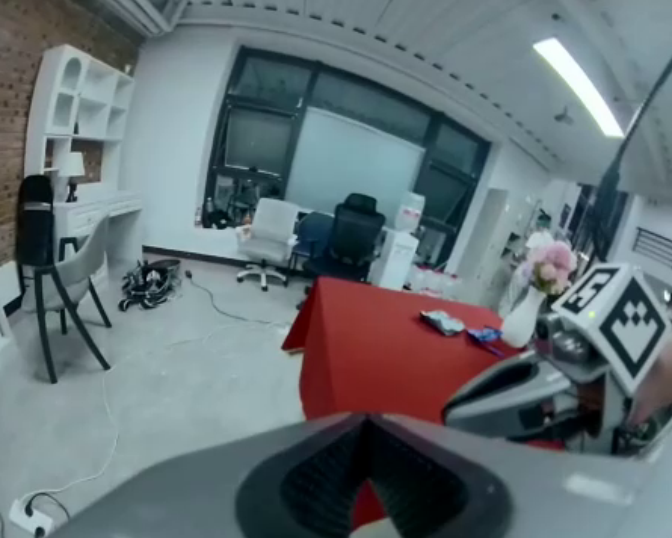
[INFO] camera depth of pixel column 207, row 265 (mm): 2529
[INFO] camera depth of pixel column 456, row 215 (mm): 3267
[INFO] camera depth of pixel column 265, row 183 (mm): 2795
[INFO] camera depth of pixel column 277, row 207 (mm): 2491
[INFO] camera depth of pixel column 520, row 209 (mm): 2538
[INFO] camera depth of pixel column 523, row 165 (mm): 2758
